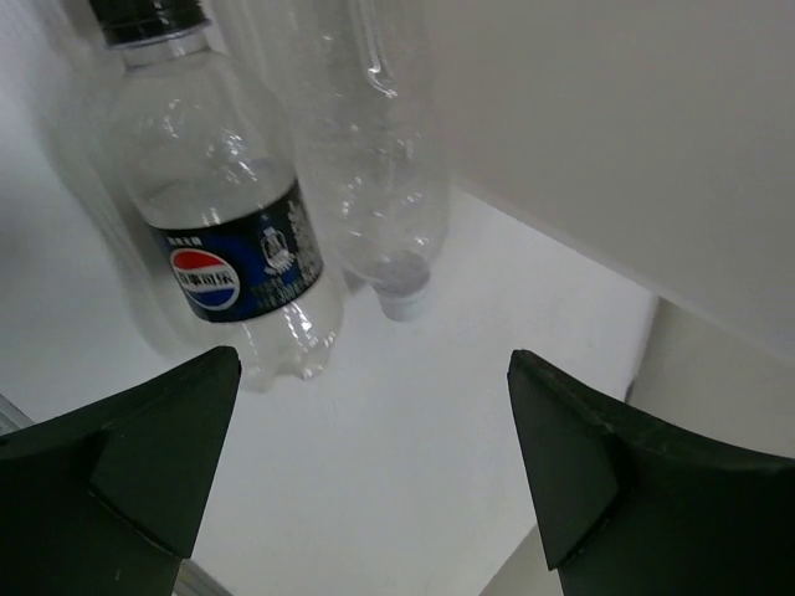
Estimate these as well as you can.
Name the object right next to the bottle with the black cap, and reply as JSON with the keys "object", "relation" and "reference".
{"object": "clear, unlabelled plastic bottle", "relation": "next to", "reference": "bottle with the black cap"}
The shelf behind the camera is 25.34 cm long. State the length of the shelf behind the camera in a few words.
25.34 cm
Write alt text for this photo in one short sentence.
Two clear plastic bottles, one with a Pepsi label, lie on a white surface in front of a dark gripper.
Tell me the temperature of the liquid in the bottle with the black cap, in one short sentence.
I can't tell the liquid's temperature from a photo.
How far ahead of your fingertips is the dark-blue label at x=236, y=267, counting only the way the gripper faces? Answer in centimeters. Round it. Spell it out.
Four centimetres.
